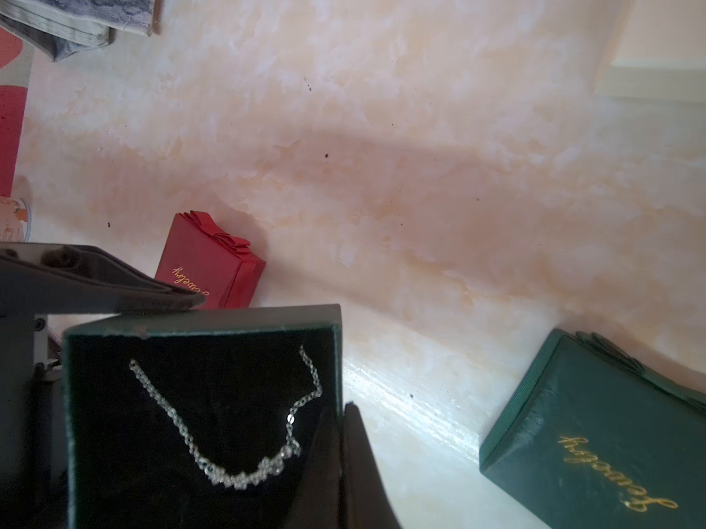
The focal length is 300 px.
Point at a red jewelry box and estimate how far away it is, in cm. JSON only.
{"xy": [210, 263], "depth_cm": 23.2}
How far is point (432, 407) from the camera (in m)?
0.193
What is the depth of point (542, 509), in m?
0.150
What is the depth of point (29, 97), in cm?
45.2
